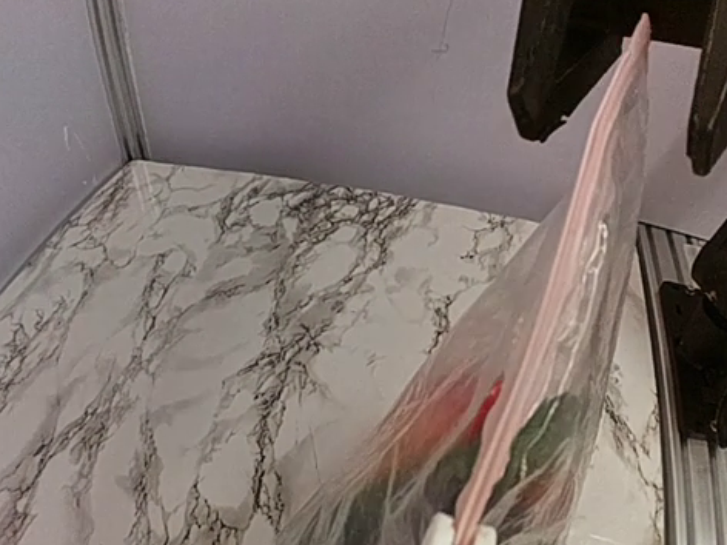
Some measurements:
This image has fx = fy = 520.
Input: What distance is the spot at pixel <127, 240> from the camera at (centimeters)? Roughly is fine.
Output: The spot at pixel <127, 240> sits about 57 centimeters away.
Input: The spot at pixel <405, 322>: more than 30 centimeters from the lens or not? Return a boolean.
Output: True
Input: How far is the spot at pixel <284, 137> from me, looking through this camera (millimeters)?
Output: 674 millimeters, roughly.
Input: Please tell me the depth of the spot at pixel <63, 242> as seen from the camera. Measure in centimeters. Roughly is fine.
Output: 58 centimeters or so.
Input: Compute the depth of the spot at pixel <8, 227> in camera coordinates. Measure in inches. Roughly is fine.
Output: 21 inches or so.
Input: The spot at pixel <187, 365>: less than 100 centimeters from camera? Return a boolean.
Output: True
